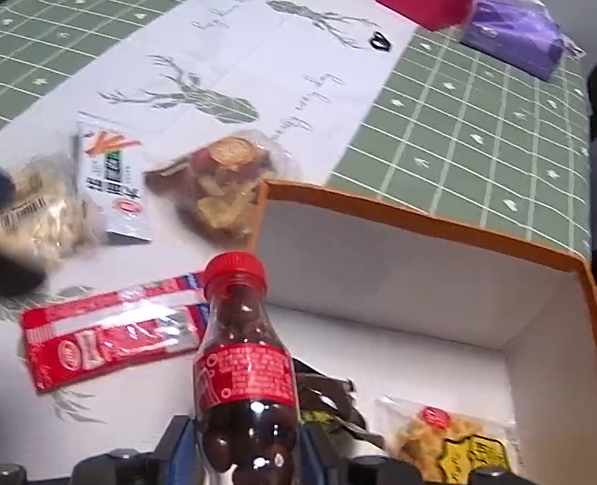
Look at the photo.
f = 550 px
Find the distance between pixel <251, 145> and the camera. (in cm) Answer: 40.8
Does pixel <535, 360> appear closer to the camera than pixel <471, 61> in this picture? Reply YES or NO. Answer: YES
i need the depth for pixel <230, 343>
(in cm) Answer: 14.3
pixel <582, 162> vs pixel <399, 223>, which is further away Answer: pixel <582, 162>
From the viewpoint of this shot, is pixel <510, 247> under 10 centimetres away? Reply YES or NO. Answer: NO
Give me the direct distance from pixel <471, 61> to pixel <251, 145>. (in cm) Answer: 47.8
